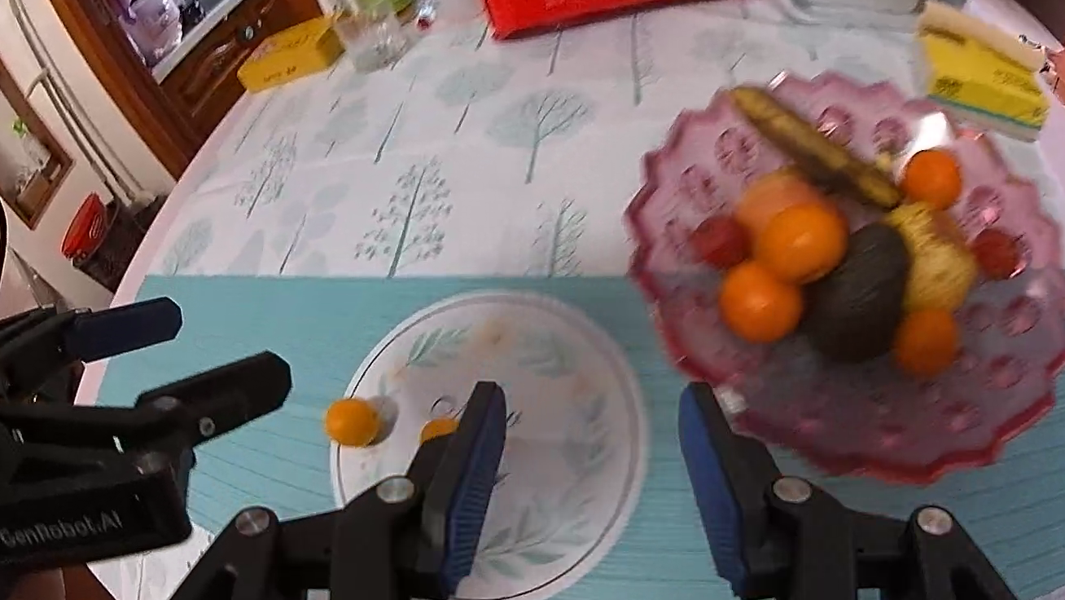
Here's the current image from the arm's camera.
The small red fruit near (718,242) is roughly 3.0 cm across.
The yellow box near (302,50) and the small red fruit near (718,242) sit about 63.8 cm from each other.
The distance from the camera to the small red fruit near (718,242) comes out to 25.6 cm.
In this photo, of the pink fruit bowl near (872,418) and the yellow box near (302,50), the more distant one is the yellow box.
